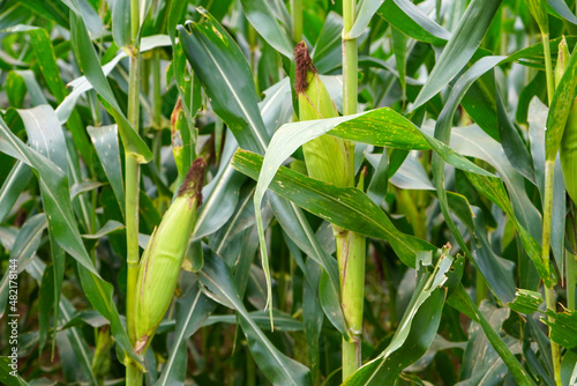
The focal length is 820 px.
[request] Would you say the spot at (160, 20) lies more than 300 centimetres from where the camera is?
[reply] No
[request] Report the point-to-point distance between the green leaf at pixel (337, 206) and the spot at (330, 31). Round it.
[reply] 42 centimetres
[request] How far into the scene is the green leaf at pixel (337, 206), counting from the camera? Round it.
[reply] 103 centimetres
[request] What distance is there between the corn husk at pixel (165, 255) and the spot at (160, 20)? Round it.
[reply] 61 centimetres
